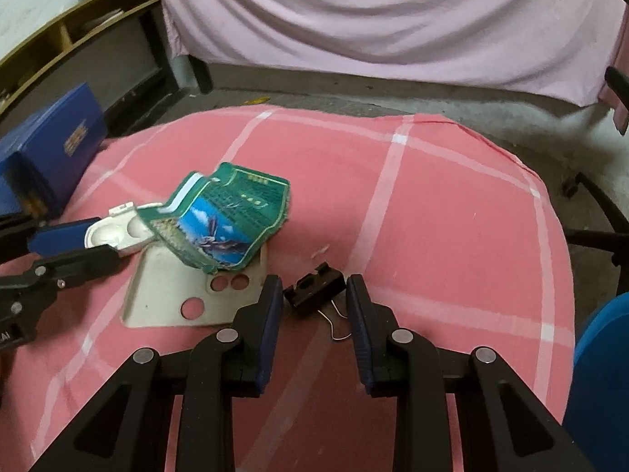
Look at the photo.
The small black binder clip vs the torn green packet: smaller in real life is the small black binder clip.
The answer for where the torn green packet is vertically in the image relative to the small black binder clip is up.
